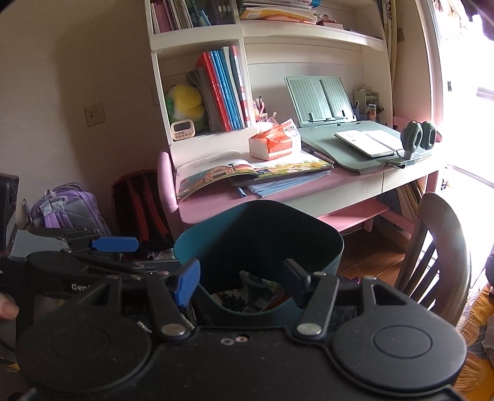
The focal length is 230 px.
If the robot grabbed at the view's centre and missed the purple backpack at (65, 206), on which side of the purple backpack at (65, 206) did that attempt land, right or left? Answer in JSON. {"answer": "right"}
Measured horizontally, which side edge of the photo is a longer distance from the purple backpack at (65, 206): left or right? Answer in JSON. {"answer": "right"}
